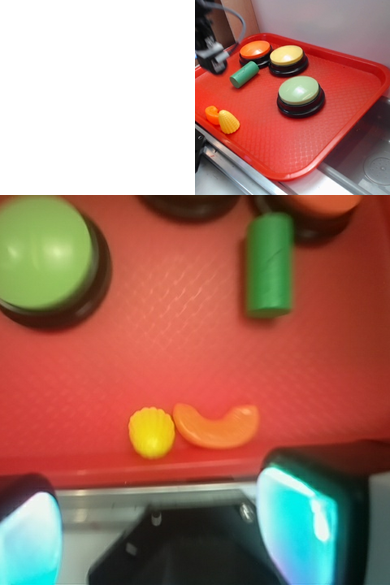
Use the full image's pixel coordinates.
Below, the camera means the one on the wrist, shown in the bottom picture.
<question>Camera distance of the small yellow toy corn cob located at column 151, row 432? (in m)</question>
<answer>0.160 metres</answer>
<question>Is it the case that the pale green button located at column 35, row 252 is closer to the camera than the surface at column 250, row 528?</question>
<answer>yep</answer>
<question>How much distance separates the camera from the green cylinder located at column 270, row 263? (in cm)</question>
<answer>17.3 centimetres</answer>
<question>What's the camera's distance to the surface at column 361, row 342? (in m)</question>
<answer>0.218 metres</answer>
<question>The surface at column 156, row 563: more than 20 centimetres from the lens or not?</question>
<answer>nope</answer>
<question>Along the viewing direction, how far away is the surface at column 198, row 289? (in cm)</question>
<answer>19.4 centimetres</answer>
